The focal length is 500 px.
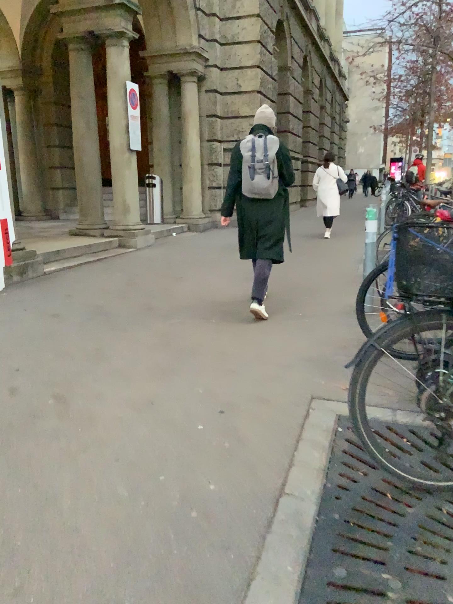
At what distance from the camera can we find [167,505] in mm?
1870

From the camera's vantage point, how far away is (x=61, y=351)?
343cm

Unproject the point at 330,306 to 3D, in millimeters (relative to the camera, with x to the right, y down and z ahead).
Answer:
(945, 103, 4520)

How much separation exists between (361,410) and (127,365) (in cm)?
166

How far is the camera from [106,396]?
2.77 meters

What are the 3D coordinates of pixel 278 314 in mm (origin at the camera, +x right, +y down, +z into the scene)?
(459, 160, 4352)

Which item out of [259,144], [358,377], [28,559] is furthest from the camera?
[259,144]

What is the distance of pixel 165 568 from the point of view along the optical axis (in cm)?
157

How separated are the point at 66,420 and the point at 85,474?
0.50 meters

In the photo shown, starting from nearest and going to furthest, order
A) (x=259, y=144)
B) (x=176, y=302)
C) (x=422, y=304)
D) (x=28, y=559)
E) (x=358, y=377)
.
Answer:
(x=28, y=559) < (x=422, y=304) < (x=358, y=377) < (x=259, y=144) < (x=176, y=302)

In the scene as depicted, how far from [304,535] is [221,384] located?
128 cm

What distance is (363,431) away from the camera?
6.80 ft

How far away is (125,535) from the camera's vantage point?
172 cm

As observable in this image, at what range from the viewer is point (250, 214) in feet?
14.1

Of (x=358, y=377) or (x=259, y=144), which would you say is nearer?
(x=358, y=377)

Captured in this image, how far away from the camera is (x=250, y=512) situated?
1.83m

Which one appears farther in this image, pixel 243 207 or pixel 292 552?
pixel 243 207

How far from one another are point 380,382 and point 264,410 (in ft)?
2.52

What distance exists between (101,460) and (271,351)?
1604 mm

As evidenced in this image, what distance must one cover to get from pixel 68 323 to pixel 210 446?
2197 millimetres

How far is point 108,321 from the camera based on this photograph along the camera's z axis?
4.13m

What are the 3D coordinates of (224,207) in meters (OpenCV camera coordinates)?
(-0.01, -0.80, 4.55)

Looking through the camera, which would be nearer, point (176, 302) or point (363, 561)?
point (363, 561)
